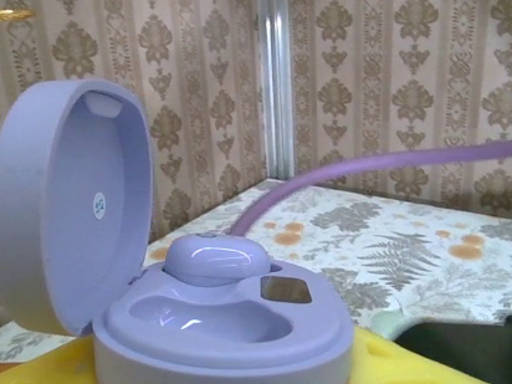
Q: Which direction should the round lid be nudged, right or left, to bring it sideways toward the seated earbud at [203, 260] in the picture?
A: Right.
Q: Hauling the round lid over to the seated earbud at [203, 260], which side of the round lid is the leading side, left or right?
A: Right.
